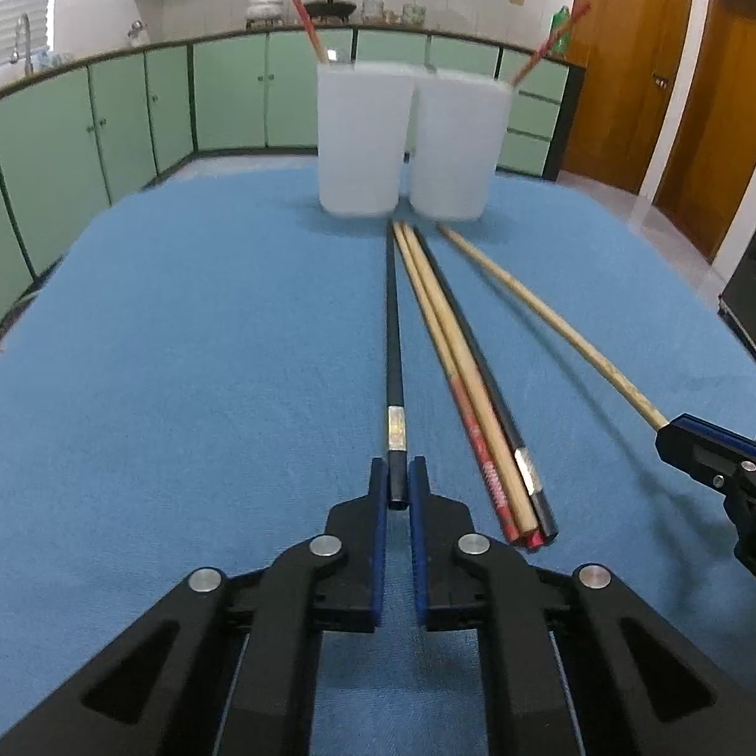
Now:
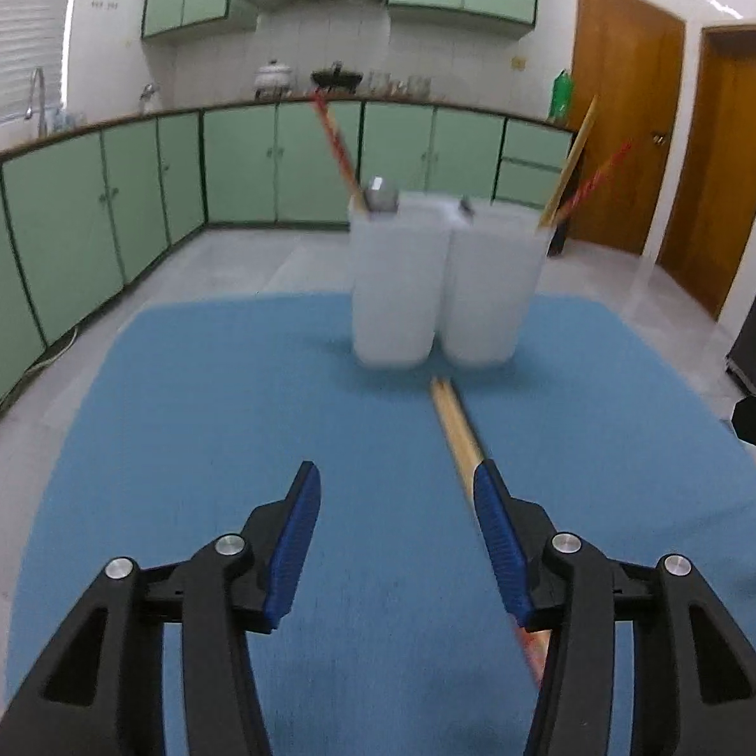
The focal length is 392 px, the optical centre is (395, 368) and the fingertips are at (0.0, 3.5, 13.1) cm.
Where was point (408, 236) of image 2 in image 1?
[368, 82]
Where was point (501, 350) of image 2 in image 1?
[469, 207]
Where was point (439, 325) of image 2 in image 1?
[404, 179]
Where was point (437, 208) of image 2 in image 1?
[400, 64]
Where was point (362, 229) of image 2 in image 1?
[323, 77]
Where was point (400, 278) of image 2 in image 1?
[362, 126]
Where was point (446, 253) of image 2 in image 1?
[409, 102]
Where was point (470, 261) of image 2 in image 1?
[433, 109]
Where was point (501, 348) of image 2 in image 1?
[469, 205]
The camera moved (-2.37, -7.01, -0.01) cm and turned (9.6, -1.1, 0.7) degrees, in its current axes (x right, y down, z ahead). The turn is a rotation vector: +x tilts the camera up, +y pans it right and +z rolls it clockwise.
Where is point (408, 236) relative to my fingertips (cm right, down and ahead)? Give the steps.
In image 1: (368, 82)
Lens distortion: too large to triangulate
Depth ≈ 24.3 cm
Right of the camera ≈ 0.8 cm
Down from the camera ≈ -8.5 cm
From the fingertips = (right, down, depth) - fingertips = (0.8, -8.5, 24.3) - (0.0, 3.5, 13.1) = (0.8, -12.0, 11.2) cm
Would closing now pinch that exact spot? no
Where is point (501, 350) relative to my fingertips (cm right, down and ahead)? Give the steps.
In image 1: (469, 207)
Lens distortion: too large to triangulate
Depth ≈ 32.1 cm
Right of the camera ≈ 8.9 cm
Down from the camera ≈ -1.5 cm
From the fingertips = (right, down, depth) - fingertips = (8.9, -1.5, 32.1) - (0.0, 3.5, 13.1) = (8.9, -5.0, 19.0) cm
Would closing now pinch that exact spot? no
